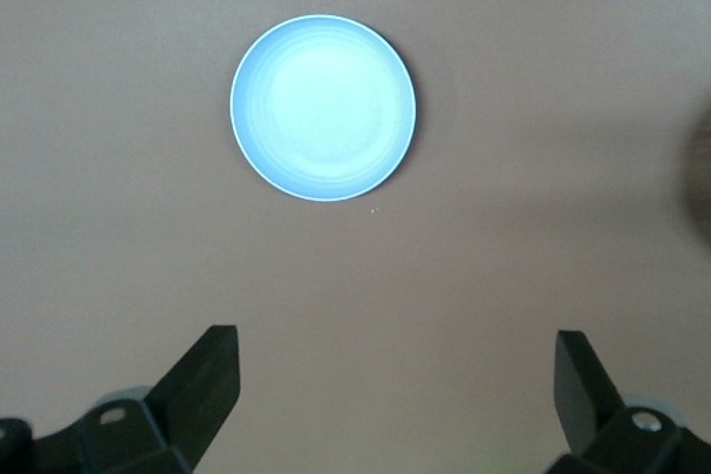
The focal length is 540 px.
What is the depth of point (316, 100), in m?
0.59
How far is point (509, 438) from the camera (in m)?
0.65
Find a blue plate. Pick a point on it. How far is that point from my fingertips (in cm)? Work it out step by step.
Where the fingertips would meet: pixel (397, 361), depth ≈ 16.4 cm
Blue plate: pixel (323, 93), depth ≈ 58.4 cm
Forward = object depth − fingertip depth = 58.4 − 16.4 = 42.0 cm
Right of the fingertips ≈ -10.7 cm
Down from the fingertips ≈ -13.3 cm
Distance = √(forward² + right² + down²) = √(42.0² + (-10.7)² + (-13.3)²) = 45.3 cm
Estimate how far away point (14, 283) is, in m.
0.64
